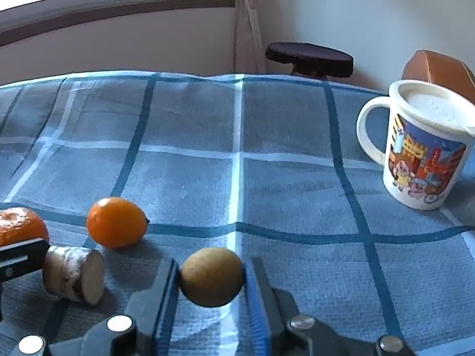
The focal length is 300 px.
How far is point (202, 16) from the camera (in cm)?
180.4
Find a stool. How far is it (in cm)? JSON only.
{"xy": [313, 61], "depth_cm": 171.2}
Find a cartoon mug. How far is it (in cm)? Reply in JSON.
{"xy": [434, 126], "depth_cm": 17.5}
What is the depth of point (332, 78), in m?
1.960
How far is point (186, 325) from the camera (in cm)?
15.4
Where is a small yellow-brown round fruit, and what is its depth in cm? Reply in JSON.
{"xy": [210, 275], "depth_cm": 11.1}
